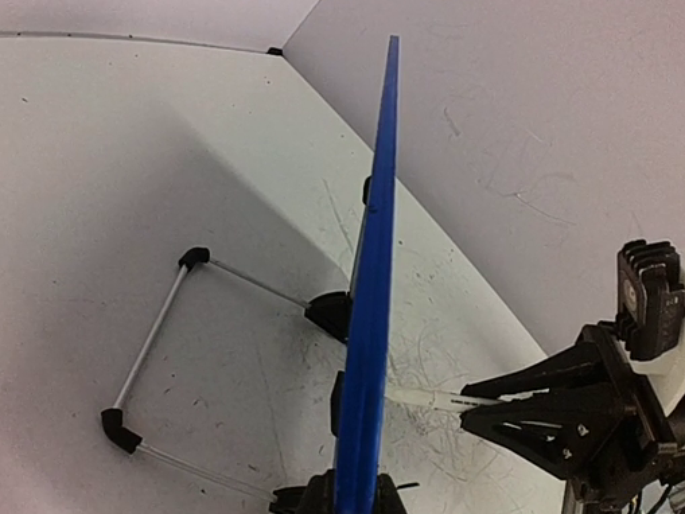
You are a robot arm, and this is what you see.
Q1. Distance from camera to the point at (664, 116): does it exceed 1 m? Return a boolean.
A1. False

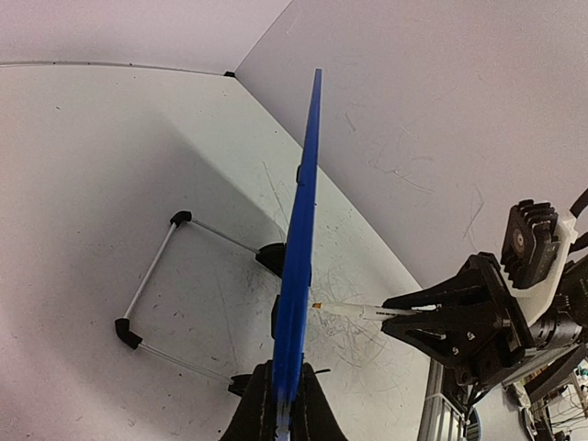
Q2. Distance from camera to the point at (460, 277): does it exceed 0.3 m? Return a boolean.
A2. False

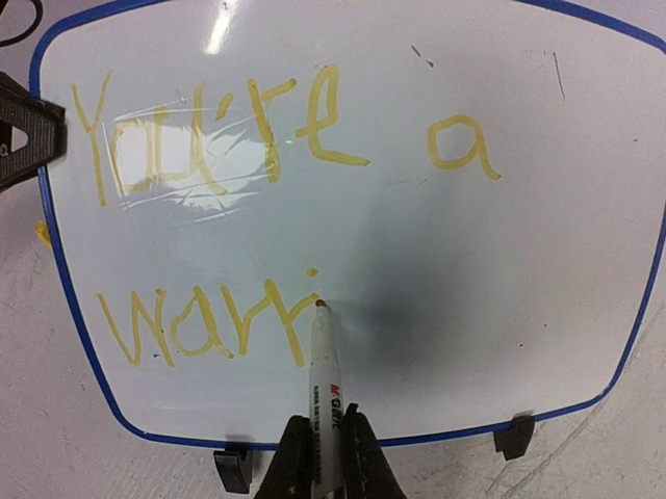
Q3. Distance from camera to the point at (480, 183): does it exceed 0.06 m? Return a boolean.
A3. True

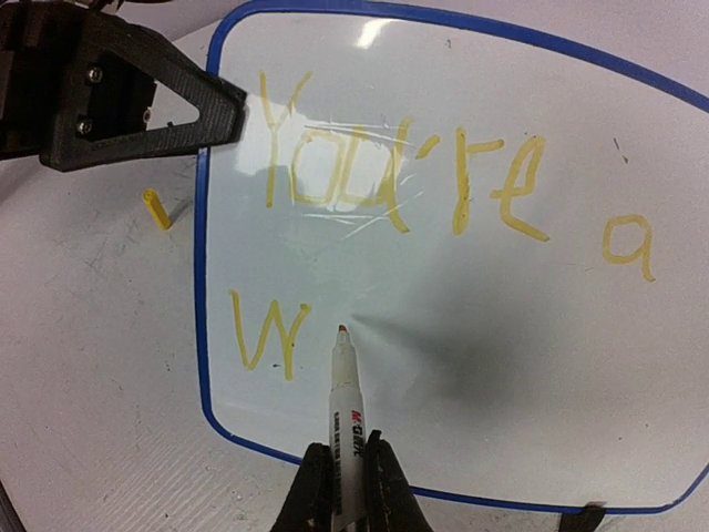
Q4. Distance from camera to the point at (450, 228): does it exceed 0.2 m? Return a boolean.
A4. False

